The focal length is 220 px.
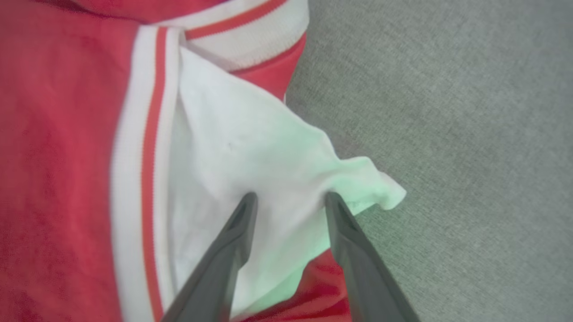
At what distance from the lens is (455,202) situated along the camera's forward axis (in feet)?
0.459

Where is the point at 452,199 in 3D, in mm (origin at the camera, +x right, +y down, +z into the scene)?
(108, 26, 139)

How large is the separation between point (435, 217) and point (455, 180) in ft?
0.089

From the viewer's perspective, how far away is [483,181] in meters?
0.139

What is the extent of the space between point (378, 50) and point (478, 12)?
6.9cm

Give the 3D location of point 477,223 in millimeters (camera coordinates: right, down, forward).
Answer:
(128, 43, 143)

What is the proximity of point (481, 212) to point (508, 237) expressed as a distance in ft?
0.104

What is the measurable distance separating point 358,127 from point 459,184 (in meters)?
0.077

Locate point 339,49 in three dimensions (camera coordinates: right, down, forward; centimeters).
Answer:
(3.1, -6.4, 12.7)

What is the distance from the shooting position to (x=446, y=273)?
0.480 feet

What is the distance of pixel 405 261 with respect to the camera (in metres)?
0.144

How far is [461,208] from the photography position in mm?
141

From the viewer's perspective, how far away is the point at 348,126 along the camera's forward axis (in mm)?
132

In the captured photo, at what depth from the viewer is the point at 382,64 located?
0.423ft

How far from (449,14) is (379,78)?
0.059m

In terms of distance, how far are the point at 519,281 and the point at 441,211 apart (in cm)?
9.2

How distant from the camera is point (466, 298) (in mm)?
150

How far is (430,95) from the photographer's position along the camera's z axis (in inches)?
5.19
